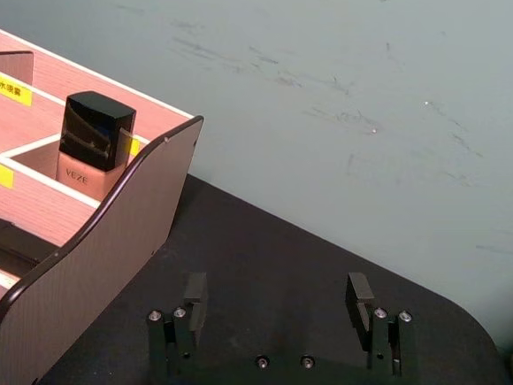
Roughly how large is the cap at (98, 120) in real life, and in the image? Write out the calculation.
Real span ≈ 4.8 cm
Opposite edges: (91, 165), (102, 95)
Span in pixels = √((102 - 91)² + (165 - 95)²) = 71 px
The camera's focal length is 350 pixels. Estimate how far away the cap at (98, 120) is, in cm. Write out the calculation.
Depth = focal length × real span / span in pixels = 350 × 4.8 / 71 = 23.7 cm
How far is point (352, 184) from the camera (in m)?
0.443
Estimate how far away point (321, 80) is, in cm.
40.7
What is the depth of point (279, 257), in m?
0.391
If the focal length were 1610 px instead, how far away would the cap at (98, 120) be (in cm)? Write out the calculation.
Depth = focal length × real span / span in pixels = 1610 × 4.8 / 71 = 108.8 cm
